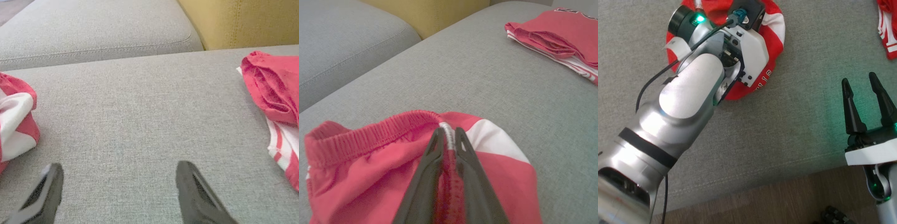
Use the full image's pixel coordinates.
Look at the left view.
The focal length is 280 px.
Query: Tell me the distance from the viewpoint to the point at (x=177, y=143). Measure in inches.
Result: 9in
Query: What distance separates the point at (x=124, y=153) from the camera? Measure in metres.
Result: 0.23m
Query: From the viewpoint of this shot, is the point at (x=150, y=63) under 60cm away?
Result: yep
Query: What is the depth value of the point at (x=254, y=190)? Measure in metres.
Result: 0.19m
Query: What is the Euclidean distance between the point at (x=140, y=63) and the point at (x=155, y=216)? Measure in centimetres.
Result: 27cm
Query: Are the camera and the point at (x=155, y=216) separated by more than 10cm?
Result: yep
